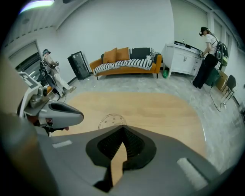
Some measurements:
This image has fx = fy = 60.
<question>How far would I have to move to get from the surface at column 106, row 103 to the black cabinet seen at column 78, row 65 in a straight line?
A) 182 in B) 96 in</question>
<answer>B</answer>
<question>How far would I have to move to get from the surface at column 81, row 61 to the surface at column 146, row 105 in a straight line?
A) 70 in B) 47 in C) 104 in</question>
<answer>C</answer>
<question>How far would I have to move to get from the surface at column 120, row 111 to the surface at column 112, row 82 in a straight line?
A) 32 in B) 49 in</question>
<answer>B</answer>
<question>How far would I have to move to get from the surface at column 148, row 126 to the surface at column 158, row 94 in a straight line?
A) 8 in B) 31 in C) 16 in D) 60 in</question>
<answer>A</answer>
